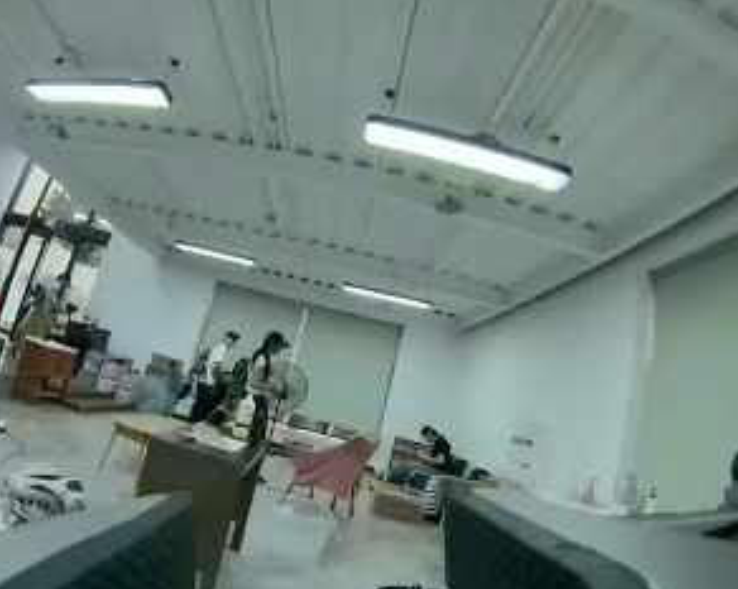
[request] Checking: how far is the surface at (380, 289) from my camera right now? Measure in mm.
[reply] 5037
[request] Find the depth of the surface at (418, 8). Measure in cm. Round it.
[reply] 158
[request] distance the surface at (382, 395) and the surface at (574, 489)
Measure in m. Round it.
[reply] 2.93
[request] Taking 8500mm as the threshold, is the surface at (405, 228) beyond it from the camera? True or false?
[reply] false
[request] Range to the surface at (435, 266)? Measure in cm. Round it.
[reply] 464
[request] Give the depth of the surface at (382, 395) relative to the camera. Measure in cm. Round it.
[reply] 524
